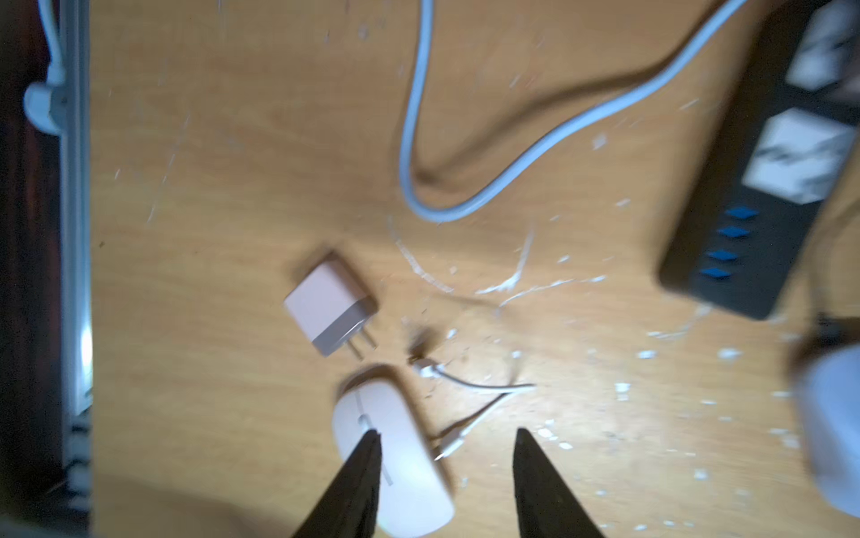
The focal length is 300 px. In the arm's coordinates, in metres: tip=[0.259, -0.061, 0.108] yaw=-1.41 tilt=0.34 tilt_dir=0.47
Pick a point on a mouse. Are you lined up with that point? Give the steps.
Mouse: pixel (396, 456)
Spot straight below the gripper: (458, 326)
Error right in the picture ~ -0.040 m
Error up in the picture ~ -0.078 m
Picture right, in the arm's axes = (cos(yaw), sin(yaw)) = (cos(-1.41), sin(-1.41)) = (0.160, -0.987)
Picture up, in the arm's axes = (-sin(yaw), cos(yaw)) = (0.987, 0.160)
Move = error right * picture right + error up * picture up = -0.040 * (0.160, -0.987) + (-0.078) * (0.987, 0.160) = (-0.083, 0.027) m
Goal = tip + move = (0.259, -0.061) + (-0.083, 0.027) = (0.176, -0.034) m
Length of the move = sqrt((-0.083)**2 + 0.027**2) = 0.087 m
Lined up (within 0.02 m)? 0.087 >= 0.02, so no
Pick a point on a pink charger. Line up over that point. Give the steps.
Pink charger: pixel (331, 307)
Spot straight below the gripper: (458, 326)
Error right in the picture ~ -0.077 m
Error up in the picture ~ 0.017 m
Picture right, in the arm's axes = (cos(yaw), sin(yaw)) = (cos(-1.41), sin(-1.41)) = (0.160, -0.987)
Picture up, in the arm's axes = (-sin(yaw), cos(yaw)) = (0.987, 0.160)
Move = error right * picture right + error up * picture up = -0.077 * (0.160, -0.987) + 0.017 * (0.987, 0.160) = (0.004, 0.079) m
Goal = tip + move = (0.259, -0.061) + (0.004, 0.079) = (0.263, 0.018) m
Length of the move = sqrt(0.004**2 + 0.079**2) = 0.079 m
Lined up before the move (within 0.02 m)? 0.079 >= 0.02, so no
